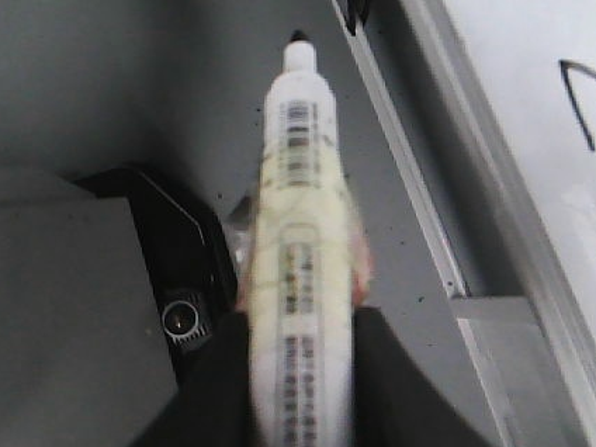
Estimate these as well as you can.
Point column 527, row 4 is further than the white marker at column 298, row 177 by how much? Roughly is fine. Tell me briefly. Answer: Just about 14cm.
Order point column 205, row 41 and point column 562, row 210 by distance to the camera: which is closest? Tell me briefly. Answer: It looks like point column 562, row 210 is nearer.
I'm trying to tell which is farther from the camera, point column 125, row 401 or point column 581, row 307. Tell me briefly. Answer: Point column 125, row 401 is the farther one.
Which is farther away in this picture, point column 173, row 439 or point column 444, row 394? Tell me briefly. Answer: point column 444, row 394
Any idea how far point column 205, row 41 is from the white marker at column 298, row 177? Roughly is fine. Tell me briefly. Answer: Close to 112cm.
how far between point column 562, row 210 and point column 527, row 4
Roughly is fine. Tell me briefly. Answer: approx 8cm
